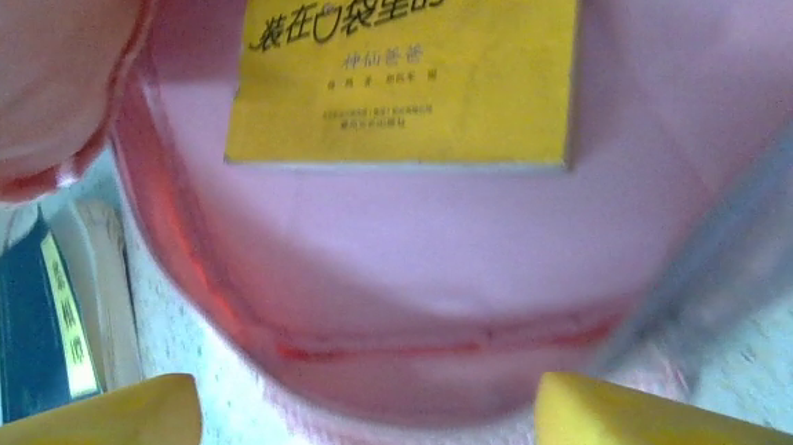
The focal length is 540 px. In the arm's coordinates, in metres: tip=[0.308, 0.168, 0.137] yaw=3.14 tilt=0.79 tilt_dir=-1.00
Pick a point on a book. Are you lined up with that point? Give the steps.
Book: at (419, 18)
Where the gripper would land if lowered straight down: (500, 354)
Gap right in the image ≈ -0.020 m
Gap up in the image ≈ 0.116 m
Image right, in the arm's axes = (cos(yaw), sin(yaw)) = (cos(3.14), sin(3.14)) = (-1.000, 0.002)
Image up, in the arm's axes = (-sin(yaw), cos(yaw)) = (-0.002, -1.000)
Move = gap right × image right + gap up × image up = -0.020 × (-1.000, 0.002) + 0.116 × (-0.002, -1.000) = (0.020, -0.116) m
New position = tip + move = (0.308, 0.168) + (0.020, -0.116) = (0.328, 0.052) m
Length of the move = √(0.020² + (-0.116)²) = 0.118 m
Lined up (within 0.02 m)? 0.118 ≥ 0.02, so no
